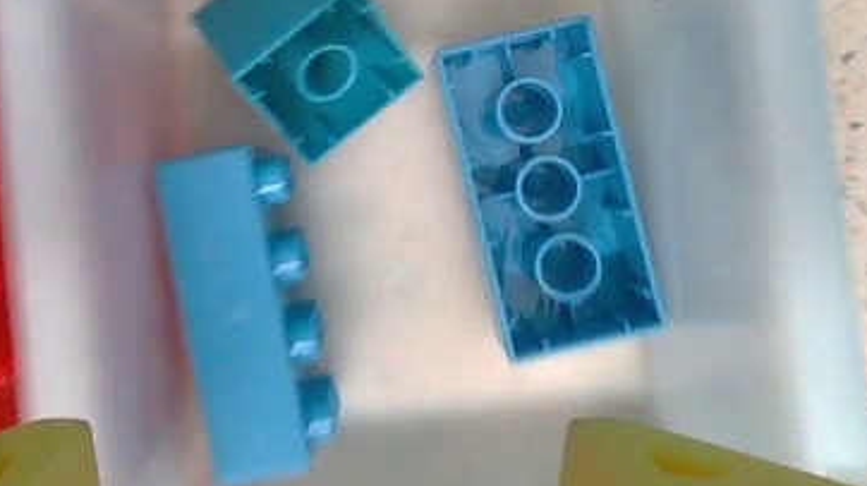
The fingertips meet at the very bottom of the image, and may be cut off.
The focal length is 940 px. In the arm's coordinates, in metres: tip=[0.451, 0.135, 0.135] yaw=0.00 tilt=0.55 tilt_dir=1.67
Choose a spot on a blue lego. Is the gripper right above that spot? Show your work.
Blue lego: at (257, 345)
Spot straight below the gripper: (356, 316)
Offset right in the picture ≈ -0.018 m
Offset up in the picture ≈ -0.001 m
Picture right, in the arm's axes = (cos(yaw), sin(yaw)) = (cos(0.00), sin(0.00)) = (1.000, 0.000)
Picture up, in the arm's axes = (-sin(yaw), cos(yaw)) = (0.000, 1.000)
Move = offset right * picture right + offset up * picture up = -0.018 * (1.000, 0.000) + (-0.001) * (0.000, 1.000) = (-0.018, -0.001) m
Target = tip + move = (0.451, 0.135) + (-0.018, -0.001) = (0.433, 0.134) m
Length of the move = sqrt((-0.018)^2 + (-0.001)^2) = 0.018 m
Lined up (within 0.02 m)? 0.018 < 0.02, so yes
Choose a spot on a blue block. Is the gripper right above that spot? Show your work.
Blue block: at (530, 108)
Spot straight below the gripper: (356, 316)
Offset right in the picture ≈ 0.036 m
Offset up in the picture ≈ 0.044 m
Picture right, in the arm's axes = (cos(yaw), sin(yaw)) = (cos(0.00), sin(0.00)) = (1.000, 0.000)
Picture up, in the arm's axes = (-sin(yaw), cos(yaw)) = (0.000, 1.000)
Move = offset right * picture right + offset up * picture up = 0.036 * (1.000, 0.000) + 0.044 * (0.000, 1.000) = (0.036, 0.044) m
Target = tip + move = (0.451, 0.135) + (0.036, 0.044) = (0.487, 0.179) m
Length of the move = sqrt(0.036^2 + 0.044^2) = 0.057 m
Lined up (within 0.02 m)? 0.057 >= 0.02, so no
